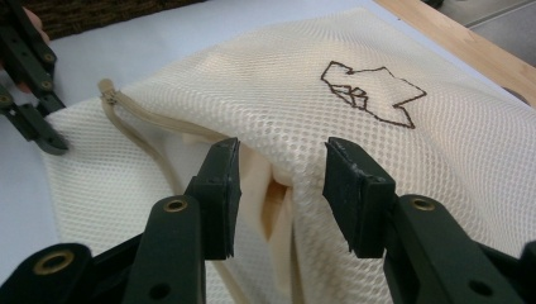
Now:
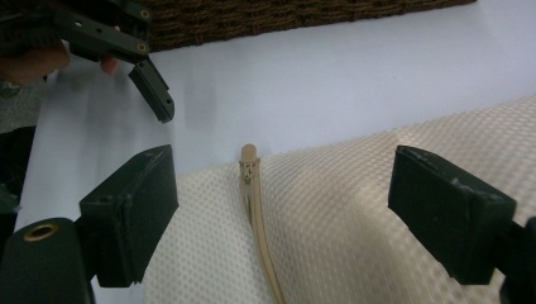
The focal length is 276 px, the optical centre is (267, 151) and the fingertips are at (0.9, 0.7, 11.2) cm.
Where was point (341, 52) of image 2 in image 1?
[196, 22]
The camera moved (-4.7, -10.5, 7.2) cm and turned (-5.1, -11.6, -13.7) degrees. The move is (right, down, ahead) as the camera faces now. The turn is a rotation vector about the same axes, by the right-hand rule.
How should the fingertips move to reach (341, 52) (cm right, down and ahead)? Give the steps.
In image 1: (196, 22)
Lens distortion: small
Without the rotation = (196, 22) rotated by (5.1, 11.6, 13.7) degrees = (287, -13)
Parallax in y = -13 - 52 = -65 px
Pixels from centre = -13 - 151 = -164 px
Depth = (focal length × move down - pixels from centre × move ahead) / parallax = (276 × (-10.5) - (-164) × 7.2) / (-65) = (-2898 - (-1180.8)) / (-65) = -1717.2 / (-65) = 26.4 cm
Right of the camera = (x - centre x) × depth / focal length = (341 - 267) × 26.4 / 276 = 7.1 cm
Down from the camera = (y - centre y) × depth / focal length = (52 - 151) × 26.4 / 276 = -9.5 cm
From the fingertips = (right, down, depth) - fingertips = (7.1, -9.5, 26.4) - (0.9, 0.7, 11.2) = (6.2, -10.2, 15.2) cm
Between the fingers? no
